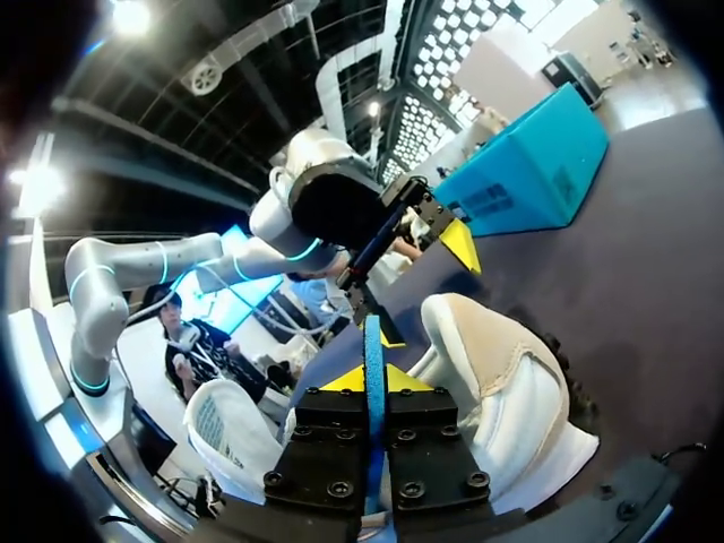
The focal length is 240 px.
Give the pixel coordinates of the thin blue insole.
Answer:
(372, 339)

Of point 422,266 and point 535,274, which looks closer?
point 535,274

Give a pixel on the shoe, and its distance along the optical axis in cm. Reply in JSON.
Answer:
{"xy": [498, 362], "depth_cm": 7.1}

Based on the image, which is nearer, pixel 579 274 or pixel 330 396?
pixel 330 396

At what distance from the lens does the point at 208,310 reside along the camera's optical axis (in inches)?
59.29

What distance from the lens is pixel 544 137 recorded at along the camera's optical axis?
0.710 feet

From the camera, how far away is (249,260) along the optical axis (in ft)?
1.499

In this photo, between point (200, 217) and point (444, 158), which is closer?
point (200, 217)

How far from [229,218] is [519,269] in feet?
22.236

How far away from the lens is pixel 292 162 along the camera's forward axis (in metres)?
0.328

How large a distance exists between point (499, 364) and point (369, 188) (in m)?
0.182

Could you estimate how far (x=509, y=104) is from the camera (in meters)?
3.437

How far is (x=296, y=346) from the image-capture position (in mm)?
4003

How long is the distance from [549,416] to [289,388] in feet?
11.538

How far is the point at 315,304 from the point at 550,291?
2.963m

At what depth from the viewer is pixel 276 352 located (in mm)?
3845

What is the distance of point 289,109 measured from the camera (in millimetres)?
4287

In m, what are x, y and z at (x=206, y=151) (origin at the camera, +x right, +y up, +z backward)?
(-3.720, 2.760, -3.615)

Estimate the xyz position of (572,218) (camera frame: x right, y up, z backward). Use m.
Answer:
(0.261, 0.080, -0.233)
